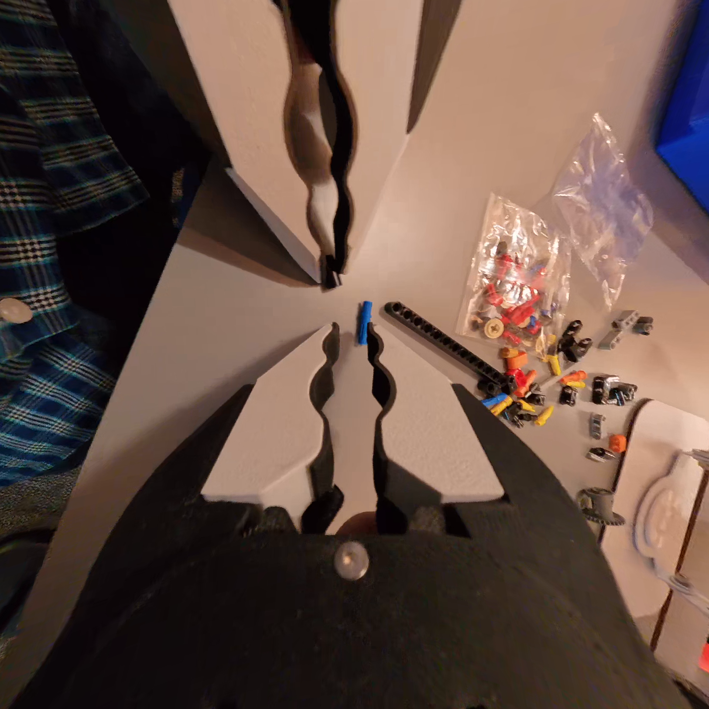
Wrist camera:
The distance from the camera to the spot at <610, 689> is 3.8 centimetres.
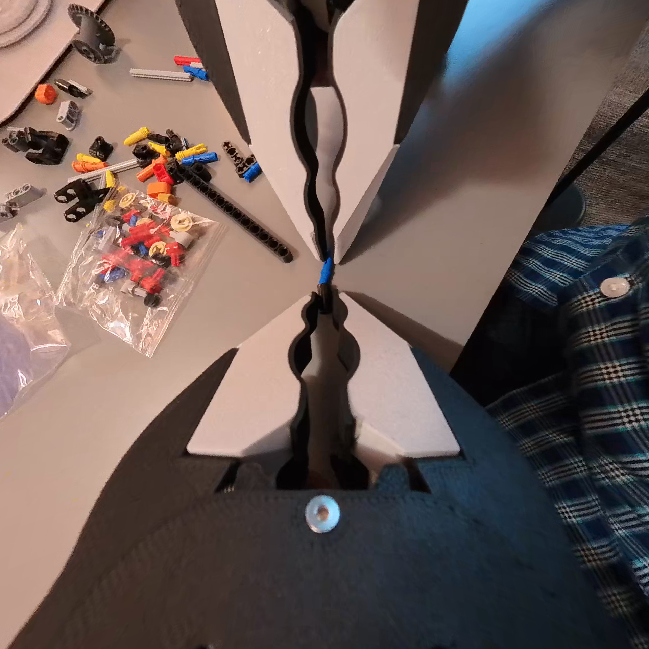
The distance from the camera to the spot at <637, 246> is 13.4 centimetres.
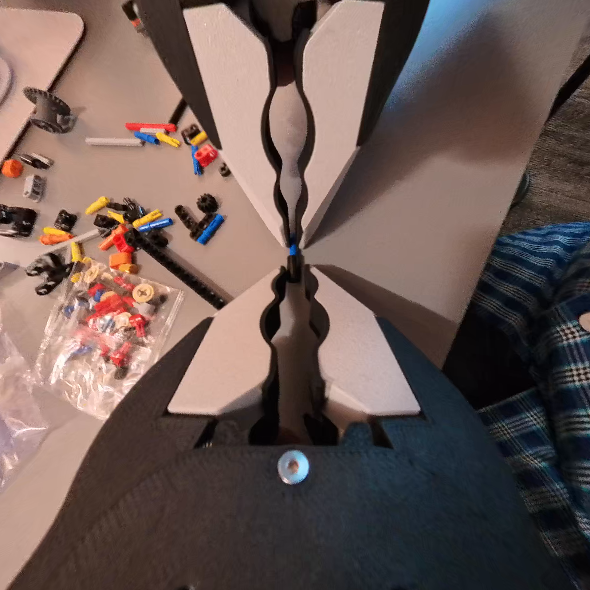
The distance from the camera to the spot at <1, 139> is 23.2 centimetres.
